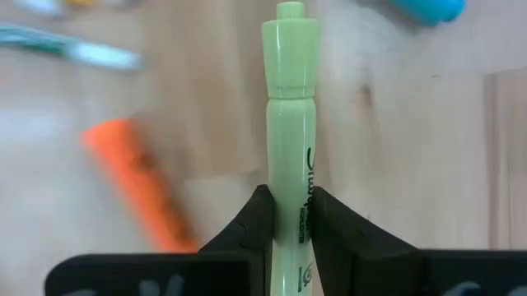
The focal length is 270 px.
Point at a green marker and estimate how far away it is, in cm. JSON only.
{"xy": [291, 33], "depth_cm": 7.6}
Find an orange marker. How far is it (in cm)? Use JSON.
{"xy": [112, 141], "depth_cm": 13.0}
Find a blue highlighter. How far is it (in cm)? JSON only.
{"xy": [436, 12], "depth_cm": 10.7}
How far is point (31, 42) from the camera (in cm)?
13.1
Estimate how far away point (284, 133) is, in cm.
8.5
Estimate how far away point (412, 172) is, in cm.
13.5
